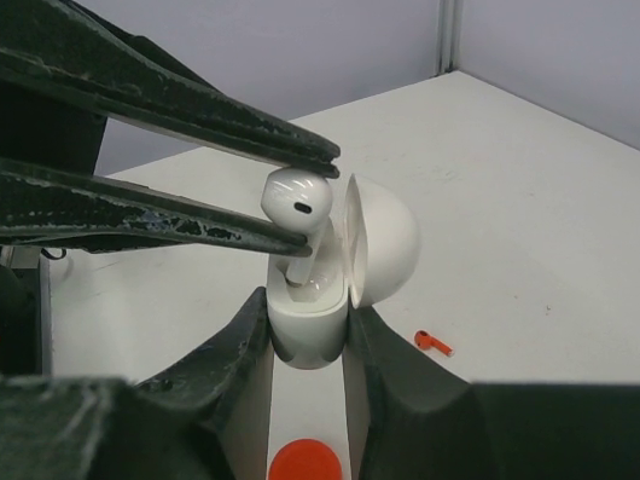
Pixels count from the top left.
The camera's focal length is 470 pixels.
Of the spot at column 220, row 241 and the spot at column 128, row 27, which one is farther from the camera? The spot at column 128, row 27.
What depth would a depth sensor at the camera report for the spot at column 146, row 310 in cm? 45.2 cm.
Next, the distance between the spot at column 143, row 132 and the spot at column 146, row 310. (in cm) 38.0 cm.
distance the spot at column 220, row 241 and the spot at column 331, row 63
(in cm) 77.3 cm.
